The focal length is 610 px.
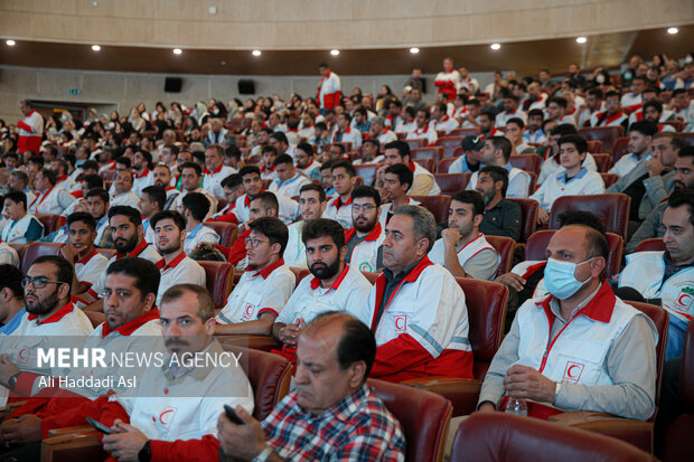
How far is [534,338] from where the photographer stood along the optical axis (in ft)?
6.82

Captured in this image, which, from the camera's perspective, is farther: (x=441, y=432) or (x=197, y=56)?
(x=197, y=56)

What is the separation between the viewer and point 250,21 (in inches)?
509

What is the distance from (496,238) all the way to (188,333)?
202 cm

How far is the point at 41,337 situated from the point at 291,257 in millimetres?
1885

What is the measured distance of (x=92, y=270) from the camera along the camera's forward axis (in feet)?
13.6

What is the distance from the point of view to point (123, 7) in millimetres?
12820

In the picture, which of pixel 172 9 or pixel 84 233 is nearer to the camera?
pixel 84 233

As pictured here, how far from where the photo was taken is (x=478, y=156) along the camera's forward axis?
5707 mm

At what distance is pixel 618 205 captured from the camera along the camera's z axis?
11.9 feet

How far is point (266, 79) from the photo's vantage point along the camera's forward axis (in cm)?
1602

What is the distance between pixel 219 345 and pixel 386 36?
11.2 metres

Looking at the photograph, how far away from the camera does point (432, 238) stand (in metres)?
2.55

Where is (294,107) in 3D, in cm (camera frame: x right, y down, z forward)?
(-106, -251, 1248)

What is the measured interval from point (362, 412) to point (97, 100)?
644 inches

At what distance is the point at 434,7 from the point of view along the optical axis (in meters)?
12.1

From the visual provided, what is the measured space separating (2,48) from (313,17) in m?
6.96

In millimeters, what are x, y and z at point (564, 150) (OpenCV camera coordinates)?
(1654, -612, 4648)

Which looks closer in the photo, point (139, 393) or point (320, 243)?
point (139, 393)

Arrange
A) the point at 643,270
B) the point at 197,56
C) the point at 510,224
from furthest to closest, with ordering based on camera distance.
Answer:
the point at 197,56 → the point at 510,224 → the point at 643,270

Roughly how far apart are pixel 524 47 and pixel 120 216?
994 centimetres

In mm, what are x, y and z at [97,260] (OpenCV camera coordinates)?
(-1711, 200, 4203)

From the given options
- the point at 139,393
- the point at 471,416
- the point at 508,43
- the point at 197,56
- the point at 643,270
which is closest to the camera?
the point at 471,416
